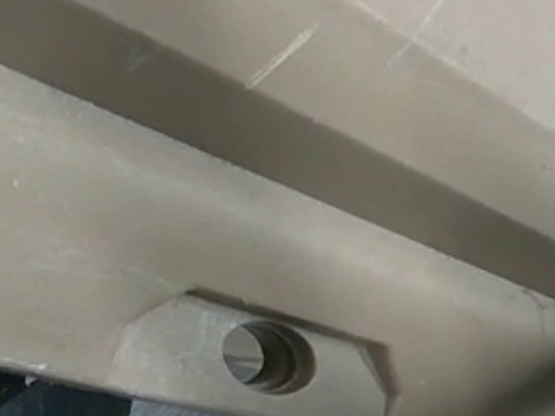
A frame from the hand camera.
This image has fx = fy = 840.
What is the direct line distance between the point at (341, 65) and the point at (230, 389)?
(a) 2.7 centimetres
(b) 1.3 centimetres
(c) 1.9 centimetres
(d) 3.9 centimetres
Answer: d
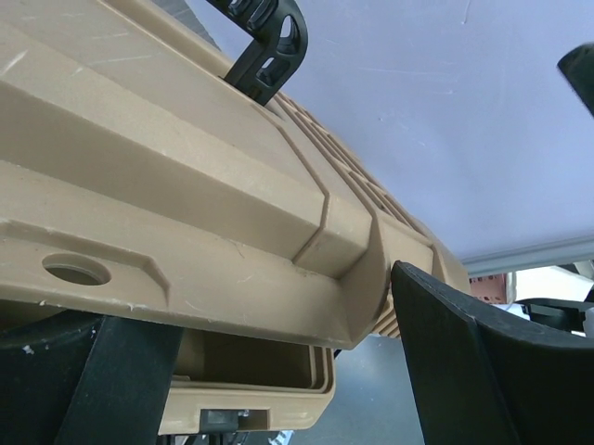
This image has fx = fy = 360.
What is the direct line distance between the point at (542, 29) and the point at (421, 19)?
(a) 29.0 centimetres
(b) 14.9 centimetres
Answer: b
